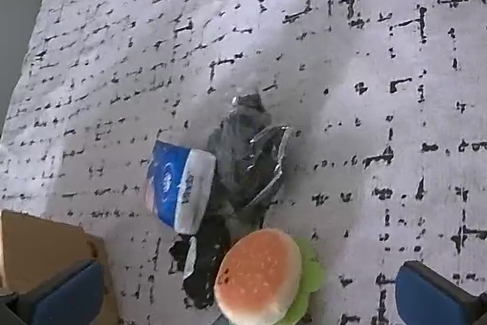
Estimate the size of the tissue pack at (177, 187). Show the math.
Actual span ≈ 5.0 cm
Edges: (169, 227), (186, 147)
Span in pixels = sqrt((186 - 169)^2 + (227 - 147)^2) = 82 px
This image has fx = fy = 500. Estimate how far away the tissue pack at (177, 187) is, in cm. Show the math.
Depth = focal length * actual span / span in pixels = 500 * 5.0 / 82 = 30.5 cm
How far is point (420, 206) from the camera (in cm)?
23.0
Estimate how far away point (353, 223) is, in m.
0.249
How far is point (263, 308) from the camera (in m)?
0.225
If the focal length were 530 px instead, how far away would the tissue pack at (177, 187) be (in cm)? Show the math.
Depth = focal length * actual span / span in pixels = 530 * 5.0 / 82 = 32.3 cm
